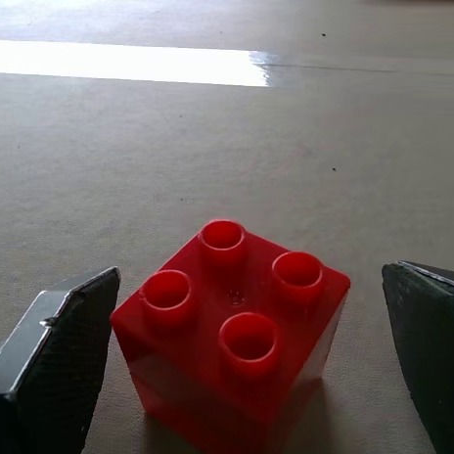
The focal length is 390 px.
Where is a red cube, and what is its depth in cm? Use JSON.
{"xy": [234, 338], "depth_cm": 6.9}
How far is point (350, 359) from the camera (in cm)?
9.7
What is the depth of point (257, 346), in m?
0.07
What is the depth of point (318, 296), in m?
0.08
